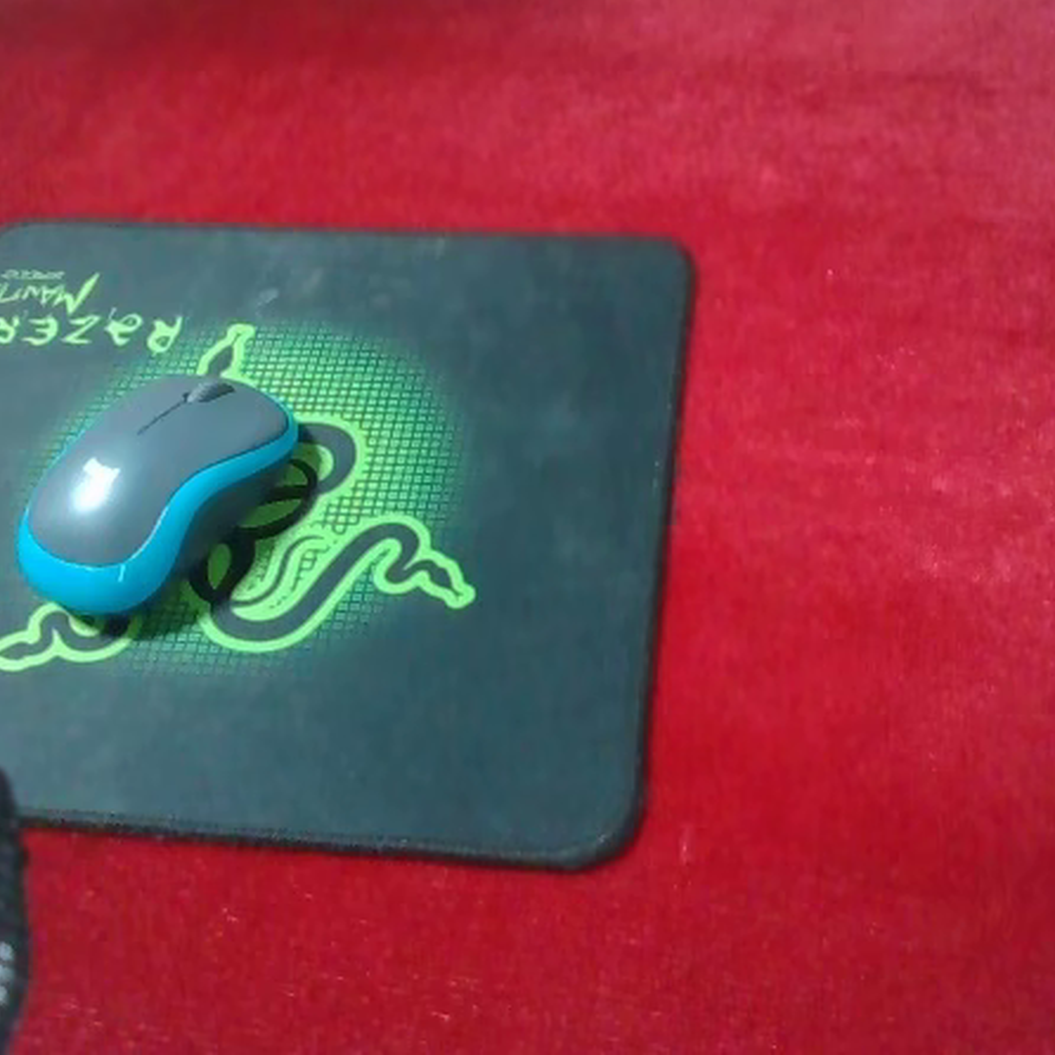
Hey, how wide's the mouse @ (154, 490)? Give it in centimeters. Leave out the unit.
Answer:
4.9
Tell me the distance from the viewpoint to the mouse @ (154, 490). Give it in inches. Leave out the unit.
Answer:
16.1
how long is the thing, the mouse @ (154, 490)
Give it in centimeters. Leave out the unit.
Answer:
8.6
